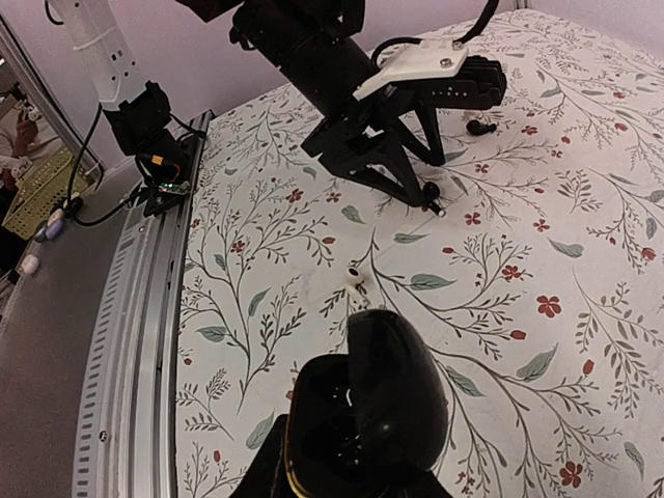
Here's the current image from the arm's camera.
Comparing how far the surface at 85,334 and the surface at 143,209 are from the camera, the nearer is the surface at 85,334.
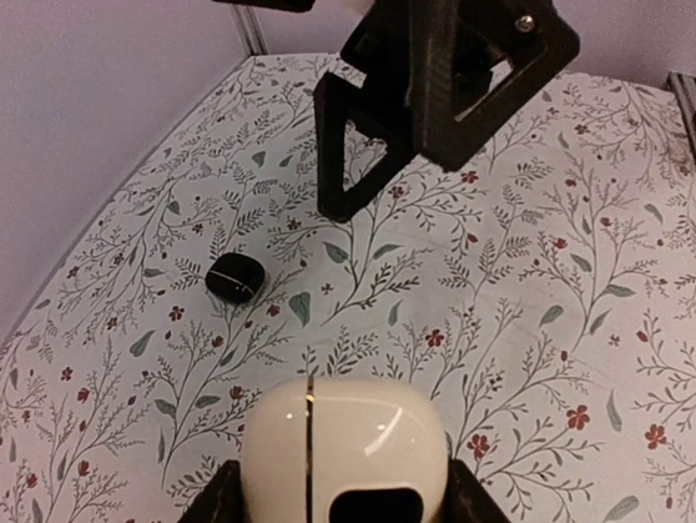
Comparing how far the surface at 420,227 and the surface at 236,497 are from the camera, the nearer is the surface at 236,497.
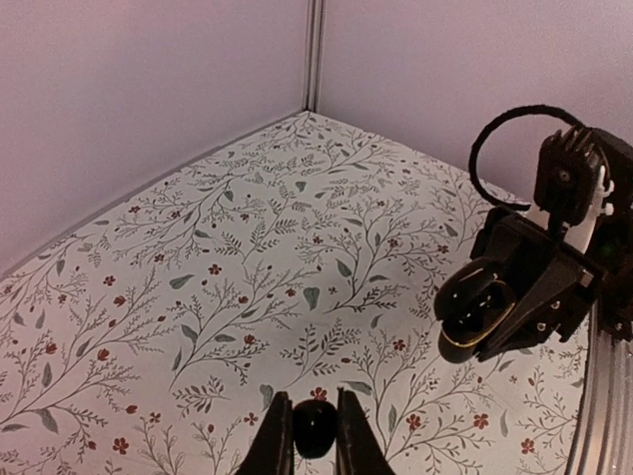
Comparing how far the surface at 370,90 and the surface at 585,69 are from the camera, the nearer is the surface at 585,69.
